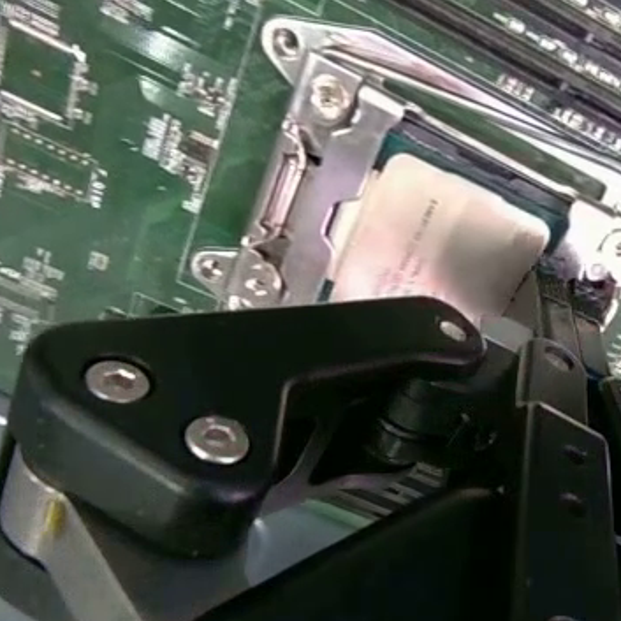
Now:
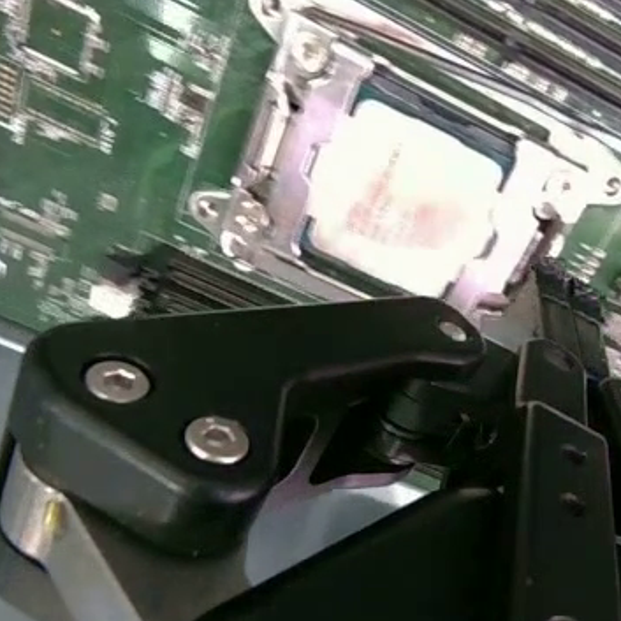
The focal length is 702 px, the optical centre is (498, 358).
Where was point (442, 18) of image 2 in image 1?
[485, 58]
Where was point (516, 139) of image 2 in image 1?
[567, 195]
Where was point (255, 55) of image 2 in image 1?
[267, 99]
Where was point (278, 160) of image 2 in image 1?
[292, 218]
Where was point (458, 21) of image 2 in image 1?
[503, 62]
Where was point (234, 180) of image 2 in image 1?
[243, 240]
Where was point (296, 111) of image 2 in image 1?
[314, 163]
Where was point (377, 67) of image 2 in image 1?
[408, 114]
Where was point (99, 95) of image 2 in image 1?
[86, 144]
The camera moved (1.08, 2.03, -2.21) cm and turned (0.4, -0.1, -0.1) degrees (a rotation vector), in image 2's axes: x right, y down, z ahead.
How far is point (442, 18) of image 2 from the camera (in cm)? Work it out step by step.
Same point in image 1: (485, 58)
Lens distortion: small
Without the rotation = (485, 58) rotated by (-0.4, 0.1, 0.1) degrees = (487, 64)
Parallax in y = 64 - 18 = 46 px
Pixels from centre = 64 - 358 = -294 px
Depth = (focal length * move down - pixels from centre * move ahead) / parallax = (702 * 2.03 - (-294) * (-2.21)) / 46 = (1425.06 - 649.74) / 46 = 775.32 / 46 = 16.9 cm
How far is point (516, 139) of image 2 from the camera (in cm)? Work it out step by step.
Same point in image 1: (567, 195)
Lens distortion: small
Without the rotation = (567, 195) rotated by (-0.4, 0.1, 0.1) degrees = (568, 200)
Parallax in y = 200 - 139 = 61 px
Pixels from centre = 200 - 358 = -158 px
Depth = (focal length * move down - pixels from centre * move ahead) / parallax = (702 * 2.03 - (-158) * (-2.21)) / 61 = (1425.06 - 349.18) / 61 = 1075.88 / 61 = 17.6 cm
